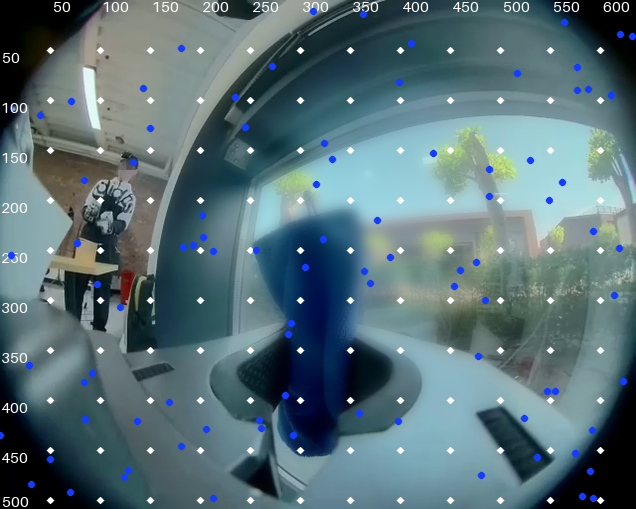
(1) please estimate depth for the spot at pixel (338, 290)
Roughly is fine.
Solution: 72mm
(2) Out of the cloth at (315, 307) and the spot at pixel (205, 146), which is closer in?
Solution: the cloth at (315, 307)
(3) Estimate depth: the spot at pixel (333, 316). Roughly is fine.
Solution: 70mm
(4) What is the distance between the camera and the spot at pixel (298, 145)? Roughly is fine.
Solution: 182mm
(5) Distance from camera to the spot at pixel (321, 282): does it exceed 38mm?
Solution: yes
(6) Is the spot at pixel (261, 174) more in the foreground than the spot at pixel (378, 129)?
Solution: no
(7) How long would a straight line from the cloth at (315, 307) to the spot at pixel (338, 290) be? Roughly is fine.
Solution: 15mm
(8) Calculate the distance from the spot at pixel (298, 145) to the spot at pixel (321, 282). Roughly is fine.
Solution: 198mm
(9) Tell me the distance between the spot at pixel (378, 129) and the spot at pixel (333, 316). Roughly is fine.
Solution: 190mm
